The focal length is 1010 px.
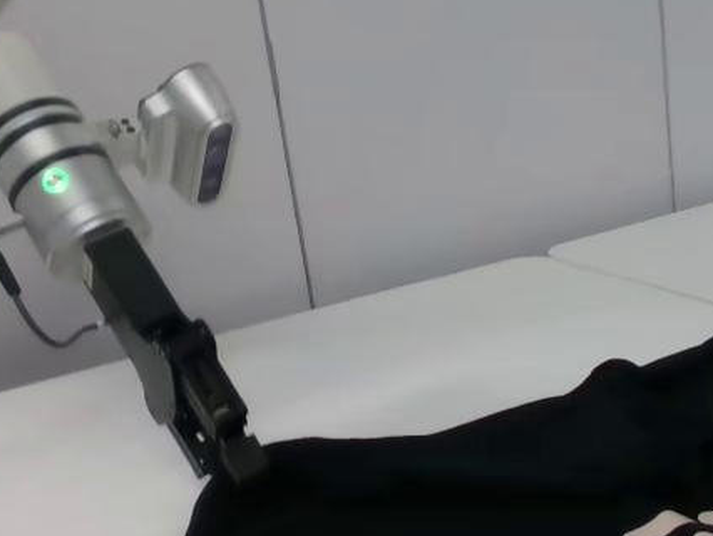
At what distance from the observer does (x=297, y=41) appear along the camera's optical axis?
2.953 feet

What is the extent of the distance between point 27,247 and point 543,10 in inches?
20.27

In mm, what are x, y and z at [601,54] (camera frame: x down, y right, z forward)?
(-211, 242, 989)

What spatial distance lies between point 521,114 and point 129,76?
1.208ft

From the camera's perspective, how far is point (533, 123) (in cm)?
98.3

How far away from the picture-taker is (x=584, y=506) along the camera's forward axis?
0.474 m

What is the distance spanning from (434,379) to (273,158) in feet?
1.062

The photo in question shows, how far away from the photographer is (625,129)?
1.014 m

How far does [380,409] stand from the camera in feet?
2.096

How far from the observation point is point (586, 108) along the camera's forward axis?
99.6 centimetres

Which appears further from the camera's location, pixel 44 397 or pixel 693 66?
pixel 693 66

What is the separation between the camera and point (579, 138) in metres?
1.002

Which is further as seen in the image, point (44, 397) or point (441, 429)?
point (44, 397)

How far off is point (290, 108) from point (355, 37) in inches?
3.43

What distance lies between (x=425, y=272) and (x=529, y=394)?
0.374m

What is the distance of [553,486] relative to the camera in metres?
0.492

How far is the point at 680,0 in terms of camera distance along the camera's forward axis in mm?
1002

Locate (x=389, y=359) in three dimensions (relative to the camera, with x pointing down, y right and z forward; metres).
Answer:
(0.066, 0.024, 0.731)

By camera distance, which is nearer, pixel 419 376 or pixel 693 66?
pixel 419 376

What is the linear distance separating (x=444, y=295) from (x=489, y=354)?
17.1cm

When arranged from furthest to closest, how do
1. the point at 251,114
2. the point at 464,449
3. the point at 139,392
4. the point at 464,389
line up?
the point at 251,114, the point at 139,392, the point at 464,389, the point at 464,449

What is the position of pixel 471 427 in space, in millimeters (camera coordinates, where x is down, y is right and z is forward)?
(89, 63, 560)

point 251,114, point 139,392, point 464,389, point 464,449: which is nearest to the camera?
point 464,449
